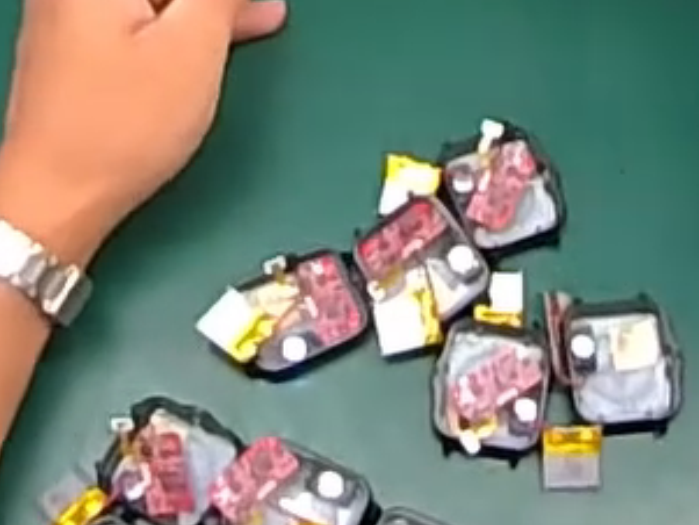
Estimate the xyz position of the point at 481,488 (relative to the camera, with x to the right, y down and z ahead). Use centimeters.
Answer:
(4.4, 7.5, 44.1)

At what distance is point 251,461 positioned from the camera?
433 millimetres

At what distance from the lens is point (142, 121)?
1.406ft

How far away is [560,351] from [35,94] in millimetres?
189

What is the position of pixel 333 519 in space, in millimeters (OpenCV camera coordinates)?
(-5, 83, 435)

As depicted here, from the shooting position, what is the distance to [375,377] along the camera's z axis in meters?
0.458

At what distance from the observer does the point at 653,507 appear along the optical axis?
1.448 ft

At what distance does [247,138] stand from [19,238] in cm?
10.6

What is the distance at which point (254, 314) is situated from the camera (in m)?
0.451

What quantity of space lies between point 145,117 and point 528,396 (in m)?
0.153

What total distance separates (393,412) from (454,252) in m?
0.058

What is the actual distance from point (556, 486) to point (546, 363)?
0.134 ft

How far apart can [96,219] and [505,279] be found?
138mm

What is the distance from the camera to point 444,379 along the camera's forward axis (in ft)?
1.471

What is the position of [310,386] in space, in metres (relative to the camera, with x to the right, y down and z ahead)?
(-0.013, 0.043, 0.459)

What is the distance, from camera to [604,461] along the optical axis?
17.61 inches

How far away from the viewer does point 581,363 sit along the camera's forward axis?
447 millimetres

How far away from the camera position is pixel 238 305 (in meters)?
0.451
